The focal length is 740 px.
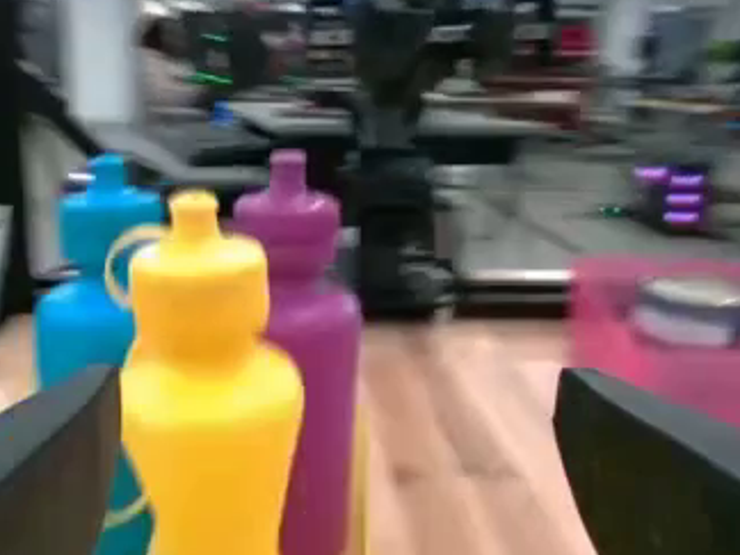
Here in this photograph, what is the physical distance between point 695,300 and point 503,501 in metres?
0.238

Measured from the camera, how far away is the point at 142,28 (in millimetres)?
4339

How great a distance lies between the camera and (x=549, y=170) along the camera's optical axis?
524.3 cm

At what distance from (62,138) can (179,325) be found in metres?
0.494

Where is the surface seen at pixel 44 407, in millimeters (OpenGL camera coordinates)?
(-39, -16, -84)

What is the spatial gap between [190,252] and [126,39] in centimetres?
459.7

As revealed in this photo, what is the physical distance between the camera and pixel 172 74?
430.8 cm

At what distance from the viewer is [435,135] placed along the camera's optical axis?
119.3 centimetres

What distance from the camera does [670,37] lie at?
16.651ft

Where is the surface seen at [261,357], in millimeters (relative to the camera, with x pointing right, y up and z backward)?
(-38, -28, -256)

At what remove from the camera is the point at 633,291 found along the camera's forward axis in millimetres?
688

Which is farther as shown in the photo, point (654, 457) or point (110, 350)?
point (110, 350)

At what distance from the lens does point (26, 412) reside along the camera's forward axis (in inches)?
3.22

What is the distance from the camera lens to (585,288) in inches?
26.79

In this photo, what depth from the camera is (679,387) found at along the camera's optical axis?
0.517 m

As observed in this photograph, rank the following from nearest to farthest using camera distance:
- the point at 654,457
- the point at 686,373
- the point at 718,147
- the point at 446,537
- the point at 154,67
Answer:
1. the point at 654,457
2. the point at 446,537
3. the point at 686,373
4. the point at 154,67
5. the point at 718,147

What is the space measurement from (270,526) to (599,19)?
17.722 feet

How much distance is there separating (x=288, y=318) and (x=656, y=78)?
5.316m

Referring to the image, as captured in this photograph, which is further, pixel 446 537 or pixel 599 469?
pixel 446 537

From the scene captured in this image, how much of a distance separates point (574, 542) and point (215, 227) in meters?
0.276

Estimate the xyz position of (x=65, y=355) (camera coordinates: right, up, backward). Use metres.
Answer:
(-0.137, -0.035, -0.319)

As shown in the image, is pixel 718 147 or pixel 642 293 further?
pixel 718 147

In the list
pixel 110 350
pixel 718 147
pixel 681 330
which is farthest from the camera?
pixel 718 147
